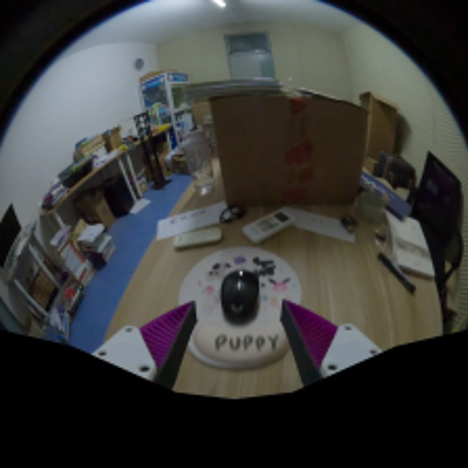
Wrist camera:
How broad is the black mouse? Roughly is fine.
58mm
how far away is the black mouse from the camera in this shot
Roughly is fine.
287mm
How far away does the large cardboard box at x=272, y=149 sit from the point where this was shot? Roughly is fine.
407mm
